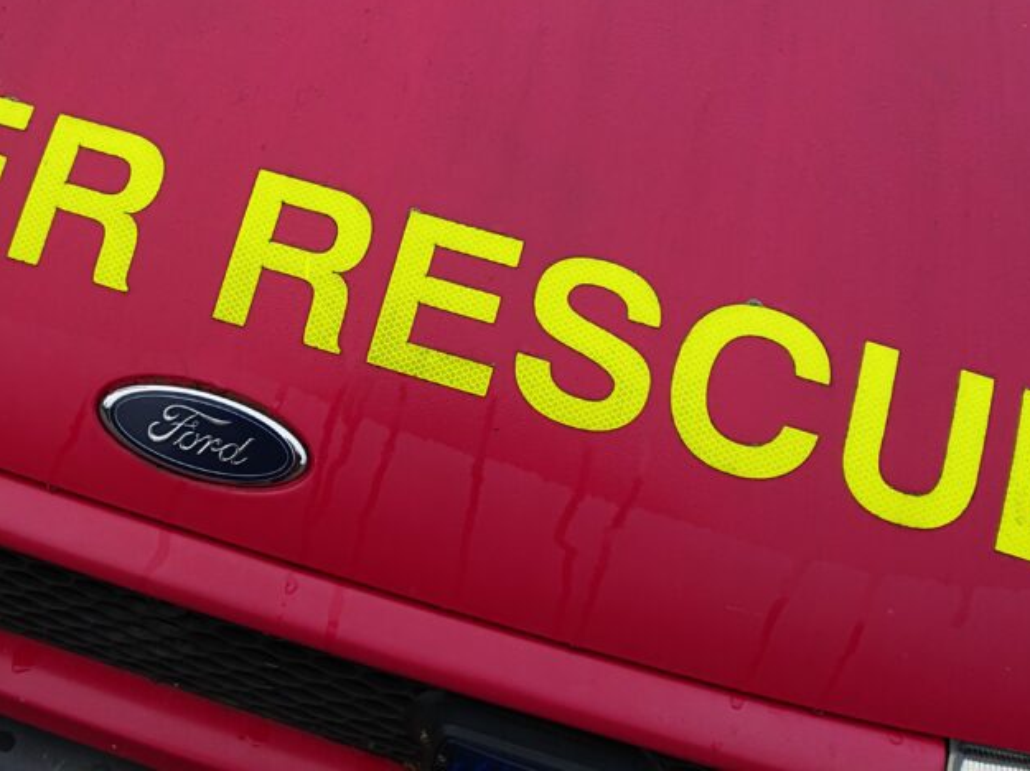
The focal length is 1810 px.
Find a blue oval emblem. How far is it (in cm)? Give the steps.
Location: (203, 435)
Endpoints: (101, 406), (307, 463)
Apparent span = sqrt((307 - 101)**2 + (463 - 406)**2) = 214 px
Physical span ~ 13.7 cm
Depth = focal length * physical span / apparent span = 1810 * 13.7 / 214 = 115.9 cm
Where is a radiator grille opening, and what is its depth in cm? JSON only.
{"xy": [155, 633], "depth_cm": 125.4}
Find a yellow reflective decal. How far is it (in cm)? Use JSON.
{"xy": [351, 269], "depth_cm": 116.8}
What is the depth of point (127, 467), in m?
1.17
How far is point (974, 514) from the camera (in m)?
1.12
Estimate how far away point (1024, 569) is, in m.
1.11
